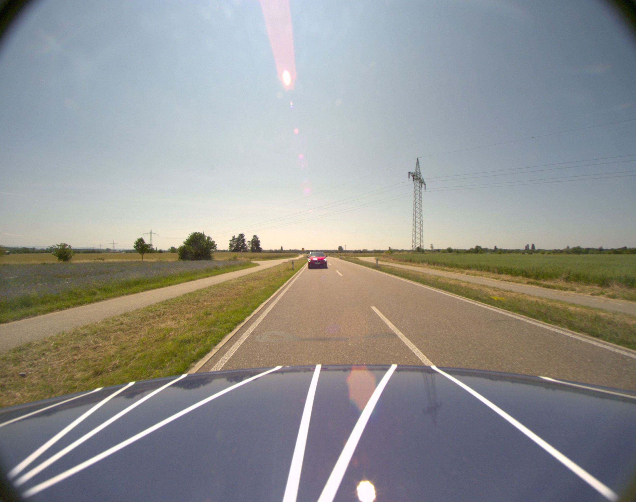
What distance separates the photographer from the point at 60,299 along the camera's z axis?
8110mm

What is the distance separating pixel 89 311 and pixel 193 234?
48043 mm

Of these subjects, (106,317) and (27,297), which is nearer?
(106,317)

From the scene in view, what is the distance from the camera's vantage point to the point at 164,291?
11172mm

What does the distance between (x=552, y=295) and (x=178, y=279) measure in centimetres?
1924

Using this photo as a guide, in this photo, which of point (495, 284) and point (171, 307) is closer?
point (171, 307)

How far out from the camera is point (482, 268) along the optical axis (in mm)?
16358

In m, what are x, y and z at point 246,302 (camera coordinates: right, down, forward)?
(-2.43, 1.64, 7.50)

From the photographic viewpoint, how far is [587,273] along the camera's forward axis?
10.3 metres

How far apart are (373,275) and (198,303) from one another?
9.98m

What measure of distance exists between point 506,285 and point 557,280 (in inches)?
93.3

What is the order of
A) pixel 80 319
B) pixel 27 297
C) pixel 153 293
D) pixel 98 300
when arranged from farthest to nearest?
1. pixel 153 293
2. pixel 98 300
3. pixel 27 297
4. pixel 80 319

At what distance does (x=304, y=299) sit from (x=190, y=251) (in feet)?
151

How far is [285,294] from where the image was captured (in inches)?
360

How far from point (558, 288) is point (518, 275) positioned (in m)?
4.22

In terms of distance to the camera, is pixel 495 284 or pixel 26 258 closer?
pixel 495 284

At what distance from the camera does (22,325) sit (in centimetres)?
604

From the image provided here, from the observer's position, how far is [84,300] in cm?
840

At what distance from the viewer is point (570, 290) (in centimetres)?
899

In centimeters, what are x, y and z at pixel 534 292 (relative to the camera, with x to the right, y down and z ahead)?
(897, 164, 930)

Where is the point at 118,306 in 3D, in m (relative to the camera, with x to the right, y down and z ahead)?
(-7.16, 1.90, 7.97)

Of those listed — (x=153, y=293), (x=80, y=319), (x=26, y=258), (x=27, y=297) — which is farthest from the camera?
(x=26, y=258)

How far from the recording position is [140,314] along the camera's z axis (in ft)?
21.6
